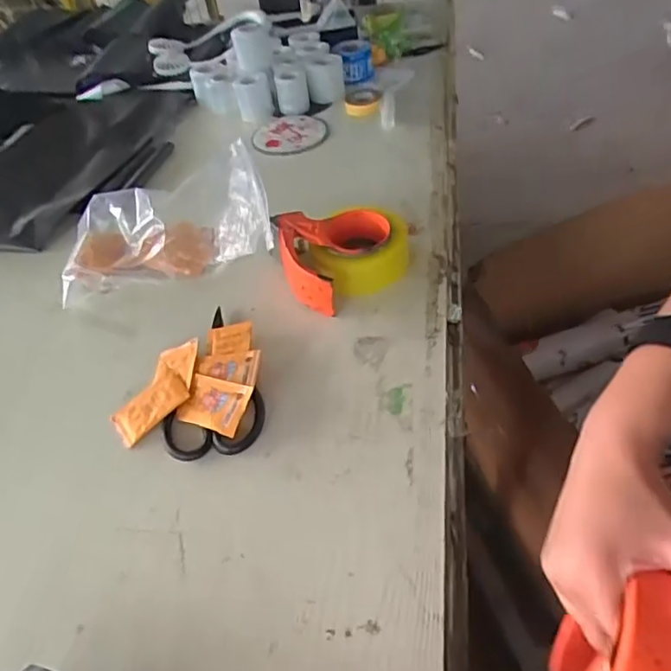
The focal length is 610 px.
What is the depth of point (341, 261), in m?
0.718
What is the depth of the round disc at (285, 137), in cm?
107.1
